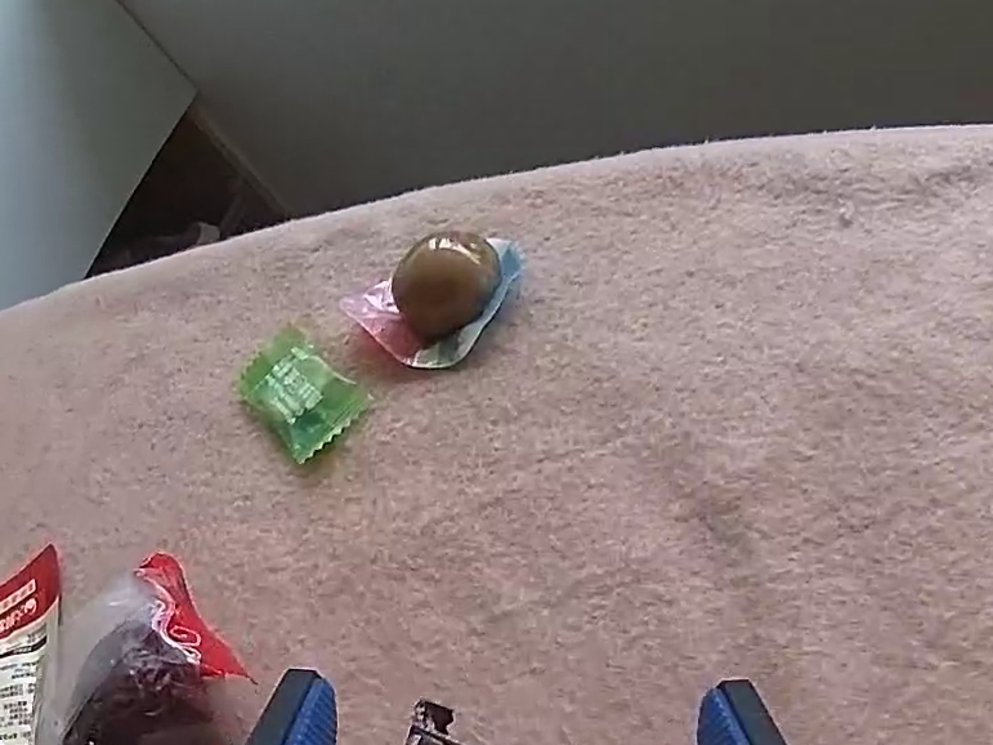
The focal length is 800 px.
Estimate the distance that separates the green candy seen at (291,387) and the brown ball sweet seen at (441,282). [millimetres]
51
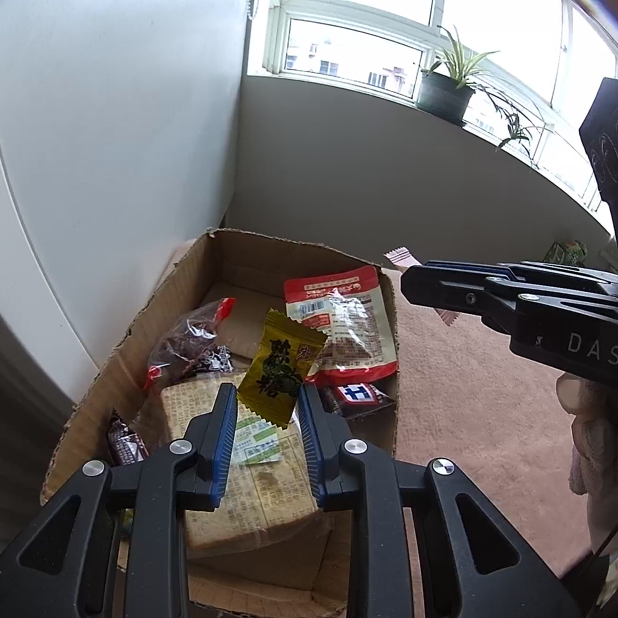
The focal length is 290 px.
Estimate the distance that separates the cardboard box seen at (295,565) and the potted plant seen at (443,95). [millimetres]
836
